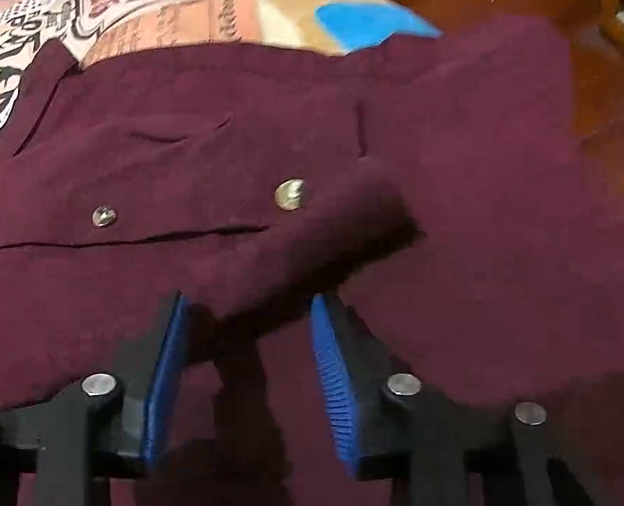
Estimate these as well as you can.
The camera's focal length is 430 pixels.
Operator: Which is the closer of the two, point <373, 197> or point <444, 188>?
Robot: point <373, 197>
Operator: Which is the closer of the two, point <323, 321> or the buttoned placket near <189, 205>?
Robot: point <323, 321>
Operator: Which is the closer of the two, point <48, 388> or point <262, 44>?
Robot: point <48, 388>
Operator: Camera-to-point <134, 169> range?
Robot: 181 mm
